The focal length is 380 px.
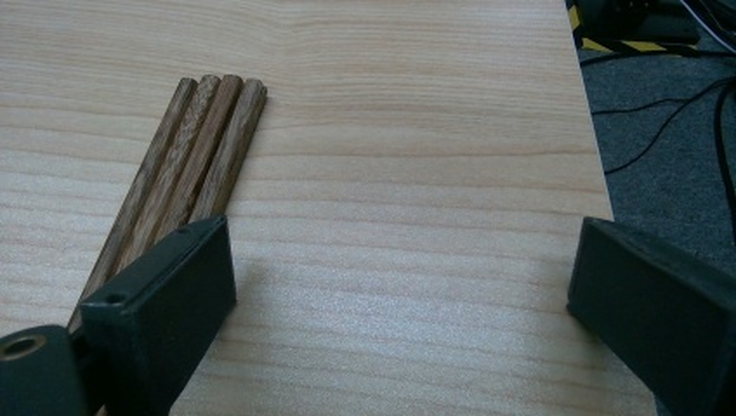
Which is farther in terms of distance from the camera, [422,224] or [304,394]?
[422,224]

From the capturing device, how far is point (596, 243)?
77mm

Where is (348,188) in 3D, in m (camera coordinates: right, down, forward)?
(-0.006, -0.006, 0.115)

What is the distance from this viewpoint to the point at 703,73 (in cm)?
98.6

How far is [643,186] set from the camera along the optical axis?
0.83 meters

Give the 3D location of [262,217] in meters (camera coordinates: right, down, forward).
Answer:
(-0.030, 0.003, 0.110)

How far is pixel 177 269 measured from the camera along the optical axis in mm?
65

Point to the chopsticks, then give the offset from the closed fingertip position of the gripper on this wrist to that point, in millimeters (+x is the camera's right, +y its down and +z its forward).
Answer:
(186, 163), offset (-62, -20, -1)

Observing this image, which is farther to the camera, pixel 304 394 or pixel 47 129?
pixel 47 129

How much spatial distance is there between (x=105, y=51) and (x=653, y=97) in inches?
46.41

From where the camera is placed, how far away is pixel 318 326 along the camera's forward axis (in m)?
0.10

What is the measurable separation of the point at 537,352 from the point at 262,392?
2.65 inches

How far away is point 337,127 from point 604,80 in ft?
3.63

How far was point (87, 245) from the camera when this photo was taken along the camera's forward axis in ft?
0.35

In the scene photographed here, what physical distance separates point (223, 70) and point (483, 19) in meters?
0.10

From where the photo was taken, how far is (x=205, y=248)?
0.07 m

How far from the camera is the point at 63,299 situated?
10.0 cm

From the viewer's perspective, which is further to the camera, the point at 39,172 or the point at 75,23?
the point at 75,23
